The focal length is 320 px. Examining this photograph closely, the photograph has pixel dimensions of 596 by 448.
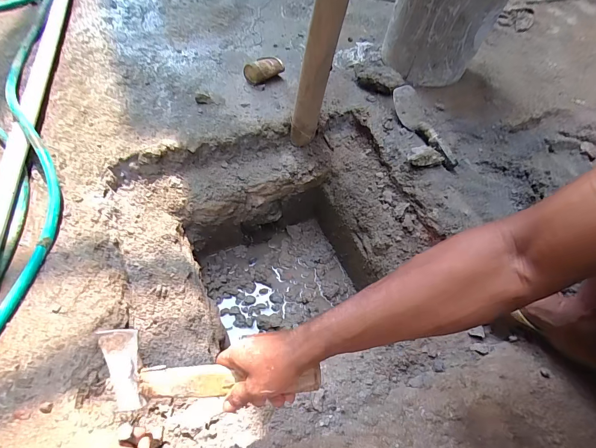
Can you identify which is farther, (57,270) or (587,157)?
(587,157)

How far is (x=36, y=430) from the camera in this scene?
1.429ft

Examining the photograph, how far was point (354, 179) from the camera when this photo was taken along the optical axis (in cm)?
82.6

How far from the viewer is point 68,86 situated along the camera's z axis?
779mm

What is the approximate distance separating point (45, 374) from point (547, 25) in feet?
5.67

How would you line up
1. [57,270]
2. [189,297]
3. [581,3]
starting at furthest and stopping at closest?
[581,3], [189,297], [57,270]

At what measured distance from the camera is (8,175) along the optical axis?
1.968 ft

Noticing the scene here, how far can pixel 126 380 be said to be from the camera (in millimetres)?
394

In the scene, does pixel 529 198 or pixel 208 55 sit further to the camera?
pixel 208 55

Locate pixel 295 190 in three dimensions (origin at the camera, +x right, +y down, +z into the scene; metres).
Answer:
(-0.006, -0.089, 0.853)

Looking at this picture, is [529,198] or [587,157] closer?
[529,198]

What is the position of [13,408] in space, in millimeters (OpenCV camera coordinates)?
(-399, 259, 446)

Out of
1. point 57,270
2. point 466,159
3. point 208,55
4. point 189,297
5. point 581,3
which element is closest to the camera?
point 57,270

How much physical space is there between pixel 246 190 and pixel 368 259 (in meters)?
0.34

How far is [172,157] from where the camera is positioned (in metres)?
0.76

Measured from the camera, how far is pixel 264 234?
98.4 centimetres

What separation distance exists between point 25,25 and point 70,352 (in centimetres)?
92.5

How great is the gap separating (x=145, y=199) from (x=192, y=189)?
10.6cm

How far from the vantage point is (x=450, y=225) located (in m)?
0.69

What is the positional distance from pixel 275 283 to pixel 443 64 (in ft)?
2.59

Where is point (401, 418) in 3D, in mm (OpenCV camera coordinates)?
(163, 307, 502)

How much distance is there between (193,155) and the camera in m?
0.77

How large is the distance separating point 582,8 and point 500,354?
1344 millimetres
